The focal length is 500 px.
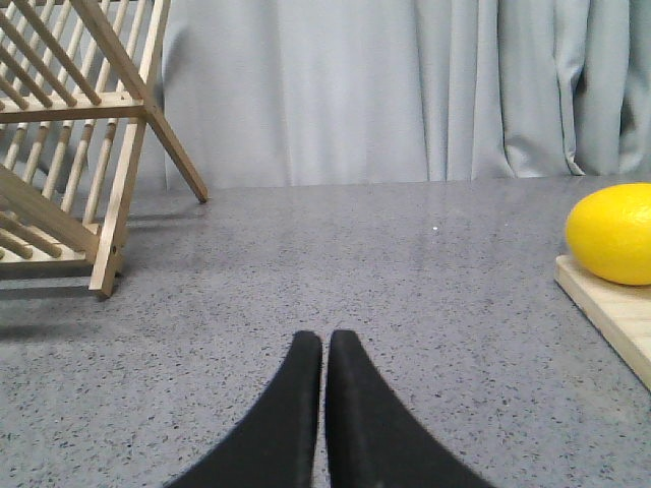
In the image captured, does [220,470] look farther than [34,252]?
No

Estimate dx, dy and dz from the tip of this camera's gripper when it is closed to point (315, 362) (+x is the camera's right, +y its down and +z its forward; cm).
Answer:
(-0.2, -0.6, -2.0)

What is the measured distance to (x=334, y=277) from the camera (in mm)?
414

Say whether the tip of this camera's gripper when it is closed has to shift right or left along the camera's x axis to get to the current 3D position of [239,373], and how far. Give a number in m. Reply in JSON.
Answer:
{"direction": "left", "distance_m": 0.050}

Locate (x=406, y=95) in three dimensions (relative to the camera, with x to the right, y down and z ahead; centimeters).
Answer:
(10.7, -17.1, 66.9)

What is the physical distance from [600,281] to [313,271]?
0.212 m

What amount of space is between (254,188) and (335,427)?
62.9cm

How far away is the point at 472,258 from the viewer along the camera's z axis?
0.434 meters

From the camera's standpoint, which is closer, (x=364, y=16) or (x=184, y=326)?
(x=184, y=326)

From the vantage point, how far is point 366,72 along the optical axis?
66.4 centimetres

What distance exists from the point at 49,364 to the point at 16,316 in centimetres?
8.9

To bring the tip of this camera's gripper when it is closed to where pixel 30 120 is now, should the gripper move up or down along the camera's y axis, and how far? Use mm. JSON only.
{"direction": "up", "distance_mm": 130}

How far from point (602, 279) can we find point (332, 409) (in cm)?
30.5

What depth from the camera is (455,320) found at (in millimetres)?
336

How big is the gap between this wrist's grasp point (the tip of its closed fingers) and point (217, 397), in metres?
0.181

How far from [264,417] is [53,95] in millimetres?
488

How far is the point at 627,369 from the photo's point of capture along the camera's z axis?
277 mm

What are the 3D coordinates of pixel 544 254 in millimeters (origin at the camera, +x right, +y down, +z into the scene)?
(188, 27, 435)

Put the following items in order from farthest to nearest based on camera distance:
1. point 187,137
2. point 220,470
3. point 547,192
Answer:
point 187,137 > point 547,192 > point 220,470

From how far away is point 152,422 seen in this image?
259mm

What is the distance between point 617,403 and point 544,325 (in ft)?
0.247

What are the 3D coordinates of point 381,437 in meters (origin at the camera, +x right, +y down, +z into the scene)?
(0.008, 0.031, 0.073)

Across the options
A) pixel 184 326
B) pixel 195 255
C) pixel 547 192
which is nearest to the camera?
pixel 184 326

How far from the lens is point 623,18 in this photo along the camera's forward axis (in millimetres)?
606

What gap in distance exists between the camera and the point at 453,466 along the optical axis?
6.7cm

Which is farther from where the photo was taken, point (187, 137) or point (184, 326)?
point (187, 137)

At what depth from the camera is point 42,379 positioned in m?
0.300
